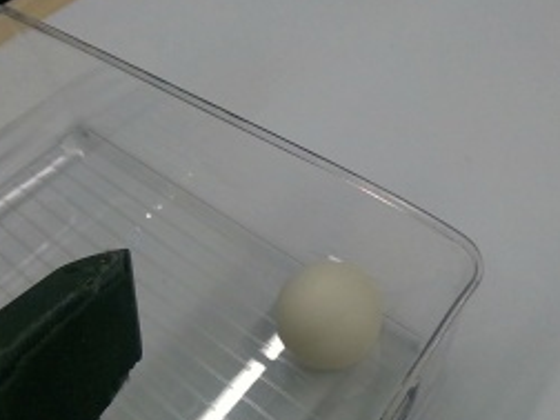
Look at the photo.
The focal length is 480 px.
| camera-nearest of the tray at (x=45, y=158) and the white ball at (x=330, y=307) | The white ball. |
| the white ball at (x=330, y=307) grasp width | 0.040 m. |
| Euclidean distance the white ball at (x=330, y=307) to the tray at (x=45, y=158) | 0.214 m. |
